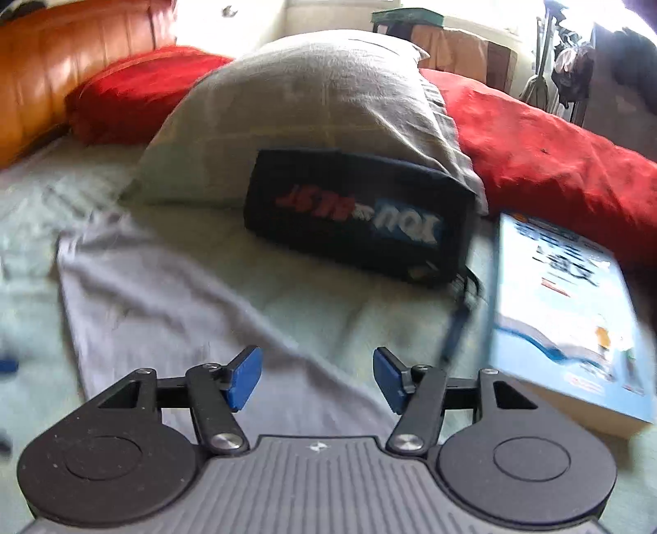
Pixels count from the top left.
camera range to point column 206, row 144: 30.9 centimetres
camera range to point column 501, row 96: 46.8 centimetres
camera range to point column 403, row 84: 30.0 centimetres
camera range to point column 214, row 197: 31.9 centimetres
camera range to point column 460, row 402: 8.3 centimetres
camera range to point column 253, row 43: 150.1 centimetres
